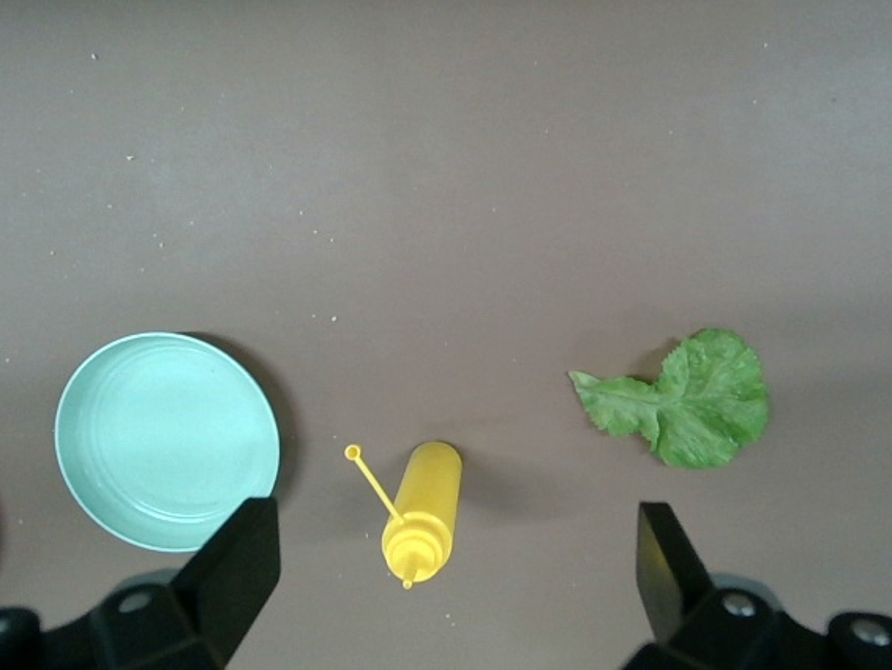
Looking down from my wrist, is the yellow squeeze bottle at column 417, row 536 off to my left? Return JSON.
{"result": true}
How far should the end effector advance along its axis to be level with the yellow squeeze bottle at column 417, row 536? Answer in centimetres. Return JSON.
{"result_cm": 22.2}
